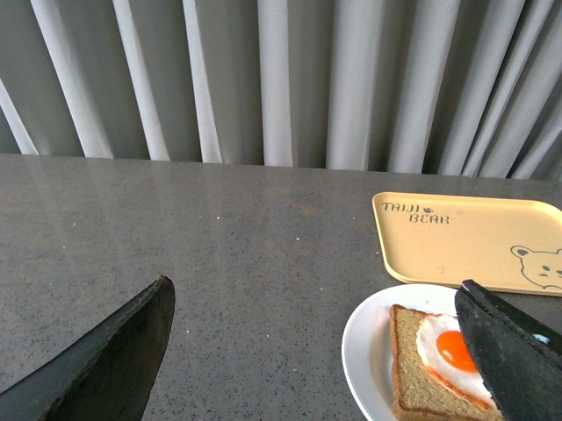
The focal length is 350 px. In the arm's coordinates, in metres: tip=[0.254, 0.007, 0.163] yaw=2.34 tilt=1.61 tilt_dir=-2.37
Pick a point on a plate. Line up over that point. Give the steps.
Plate: at (365, 351)
Where the gripper would land: below the image
Offset right in the image ≈ 0.077 m
Offset up in the image ≈ 0.153 m
Image right, in the arm's axes = (cos(yaw), sin(yaw)) = (cos(2.34), sin(2.34)) = (-0.696, 0.718)
Image up, in the arm's axes = (-sin(yaw), cos(yaw)) = (-0.718, -0.696)
Move = offset right × image right + offset up × image up = 0.077 × (-0.696, 0.718) + 0.153 × (-0.718, -0.696) = (-0.163, -0.051) m
Target = tip + move = (0.254, 0.007) + (-0.163, -0.051) = (0.091, -0.044) m
Distance to move = √((-0.163)² + (-0.051)²) = 0.171 m
Lined up already (within 0.02 m)? 0.171 ≥ 0.02, so no
